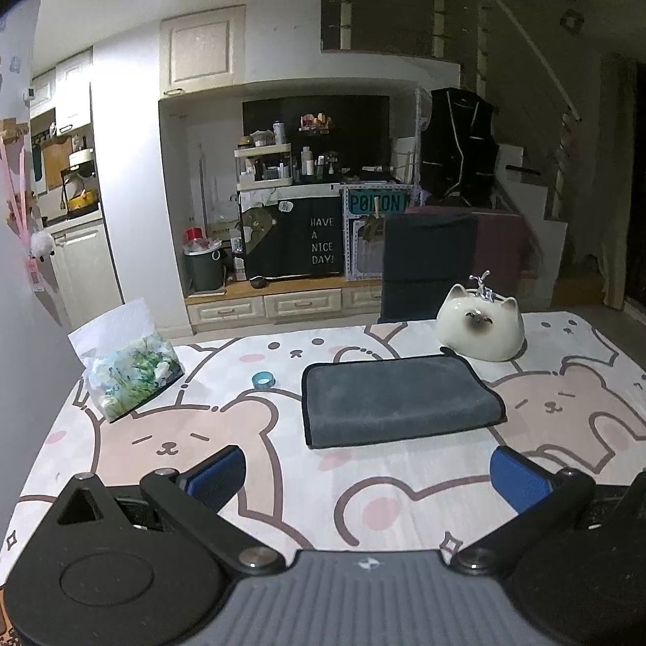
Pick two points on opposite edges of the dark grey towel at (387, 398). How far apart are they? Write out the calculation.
Real span ≈ 30.4 cm
Opposite edges: (301, 409), (488, 387)
Span in the image = sqrt((488 - 301)^2 + (409 - 387)^2) = 188 px
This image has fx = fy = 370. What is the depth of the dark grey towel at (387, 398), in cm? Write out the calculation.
Depth = focal length * real span / span in the image = 370 * 30.4 / 188 = 59.8 cm
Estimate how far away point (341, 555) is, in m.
0.06
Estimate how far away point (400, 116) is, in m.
1.99
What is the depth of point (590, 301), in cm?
272.4
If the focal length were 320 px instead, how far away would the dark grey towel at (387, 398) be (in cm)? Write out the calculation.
Depth = focal length * real span / span in the image = 320 * 30.4 / 188 = 51.7 cm
